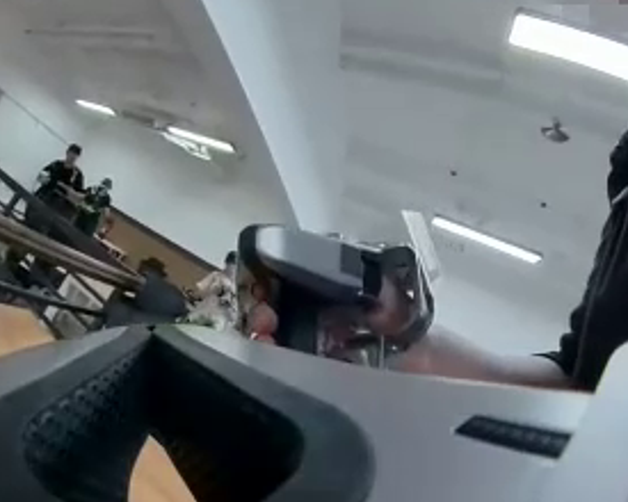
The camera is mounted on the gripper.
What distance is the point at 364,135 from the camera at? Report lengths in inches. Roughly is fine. 142 in
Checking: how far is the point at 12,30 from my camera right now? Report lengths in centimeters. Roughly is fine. 329 cm
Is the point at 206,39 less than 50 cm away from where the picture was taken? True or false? False
